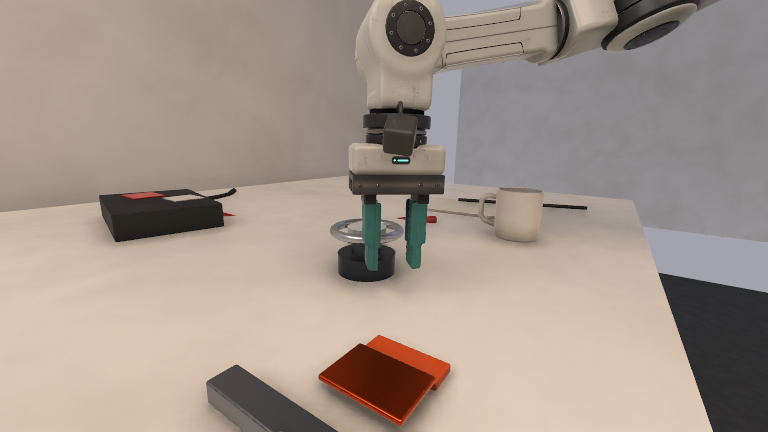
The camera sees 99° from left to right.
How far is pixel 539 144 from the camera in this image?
443.6cm

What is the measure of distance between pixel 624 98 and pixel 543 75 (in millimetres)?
964

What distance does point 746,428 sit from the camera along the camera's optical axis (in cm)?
111.9

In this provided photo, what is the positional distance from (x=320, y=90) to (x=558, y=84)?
12.241ft

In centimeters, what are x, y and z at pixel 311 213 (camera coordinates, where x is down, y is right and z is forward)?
(-0.6, -18.4, 83.7)

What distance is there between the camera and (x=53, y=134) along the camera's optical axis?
0.901 metres

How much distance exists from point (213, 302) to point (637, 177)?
15.729ft

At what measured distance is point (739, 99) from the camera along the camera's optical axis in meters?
3.337

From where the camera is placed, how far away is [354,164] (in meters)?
0.319

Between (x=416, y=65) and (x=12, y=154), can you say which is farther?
(x=12, y=154)

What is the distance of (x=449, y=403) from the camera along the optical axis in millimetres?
235

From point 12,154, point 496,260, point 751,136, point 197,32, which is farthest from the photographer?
point 751,136

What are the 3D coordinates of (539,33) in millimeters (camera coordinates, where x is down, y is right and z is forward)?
(-223, 190, 403)

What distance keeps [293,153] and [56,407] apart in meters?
1.444

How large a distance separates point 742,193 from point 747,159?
350 millimetres

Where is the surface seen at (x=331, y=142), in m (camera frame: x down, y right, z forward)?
(-0.398, -0.285, 1.788)

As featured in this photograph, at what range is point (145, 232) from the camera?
0.600m

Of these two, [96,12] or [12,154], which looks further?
[96,12]

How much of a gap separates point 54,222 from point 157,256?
15.51 inches

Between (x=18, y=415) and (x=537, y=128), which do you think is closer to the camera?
(x=18, y=415)

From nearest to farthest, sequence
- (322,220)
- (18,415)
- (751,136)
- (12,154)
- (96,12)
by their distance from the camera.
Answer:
1. (18,415)
2. (322,220)
3. (12,154)
4. (96,12)
5. (751,136)

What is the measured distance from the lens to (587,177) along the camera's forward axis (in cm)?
418.9

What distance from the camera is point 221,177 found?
4.293 feet
